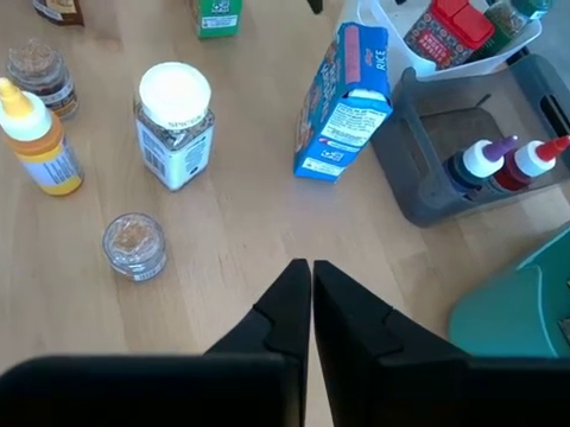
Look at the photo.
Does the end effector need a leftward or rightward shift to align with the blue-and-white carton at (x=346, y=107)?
right
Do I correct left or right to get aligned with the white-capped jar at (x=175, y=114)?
left
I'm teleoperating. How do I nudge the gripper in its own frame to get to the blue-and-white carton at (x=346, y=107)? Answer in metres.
right by 0.037 metres, up by 0.029 metres and forward by 0.181 metres
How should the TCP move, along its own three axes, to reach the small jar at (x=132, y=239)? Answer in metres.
left by 0.107 metres, down by 0.052 metres and forward by 0.137 metres
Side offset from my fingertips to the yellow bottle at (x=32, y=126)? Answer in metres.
left by 0.159 metres
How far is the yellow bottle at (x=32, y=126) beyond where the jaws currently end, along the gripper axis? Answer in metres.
0.139 metres
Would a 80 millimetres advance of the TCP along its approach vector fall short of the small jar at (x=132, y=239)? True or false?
true
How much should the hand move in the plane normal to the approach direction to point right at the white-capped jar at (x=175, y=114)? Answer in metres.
left by 0.075 metres and up by 0.027 metres
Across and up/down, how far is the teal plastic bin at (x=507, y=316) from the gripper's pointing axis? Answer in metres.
right by 0.152 metres and down by 0.109 metres
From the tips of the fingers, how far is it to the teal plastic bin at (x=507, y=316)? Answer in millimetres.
228 millimetres
